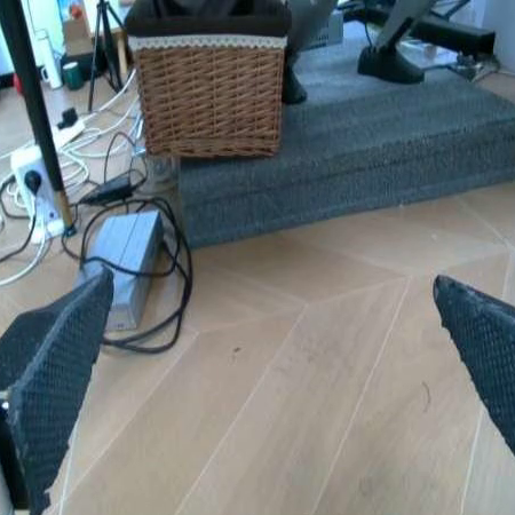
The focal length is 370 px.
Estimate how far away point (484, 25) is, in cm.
139.8
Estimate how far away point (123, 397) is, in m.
0.593
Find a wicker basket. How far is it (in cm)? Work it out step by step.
Pixel: (208, 79)
Edges: (136, 79), (283, 79)
Size in the image = 283 - 136 = 147 px
Real size ≈ 29.5 cm
Distance from the camera = focal length * real size / size in the image = 370 * 29.5 / 147 = 74.3 cm
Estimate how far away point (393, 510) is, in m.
0.434
